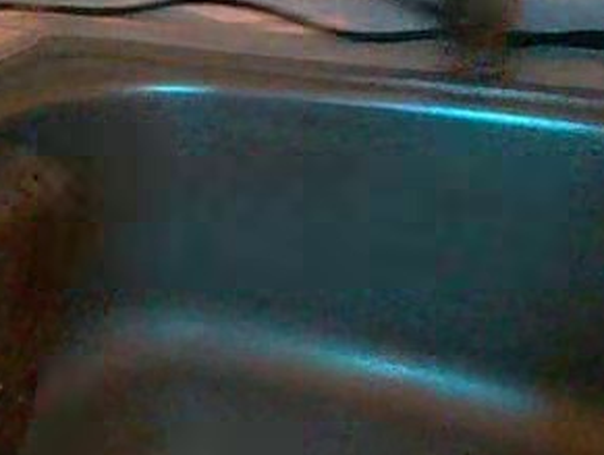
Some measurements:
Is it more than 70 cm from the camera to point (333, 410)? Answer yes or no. No
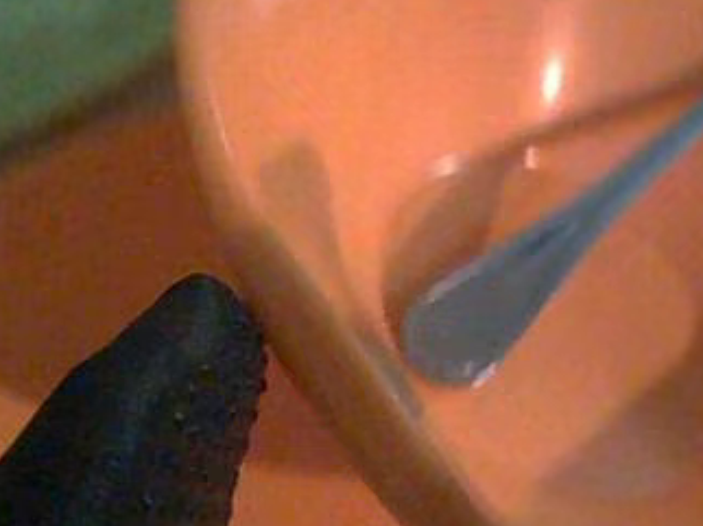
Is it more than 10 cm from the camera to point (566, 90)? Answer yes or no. Yes
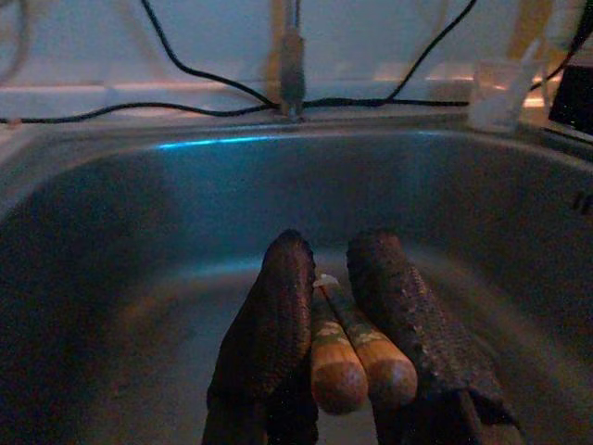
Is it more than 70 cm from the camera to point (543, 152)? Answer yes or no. No
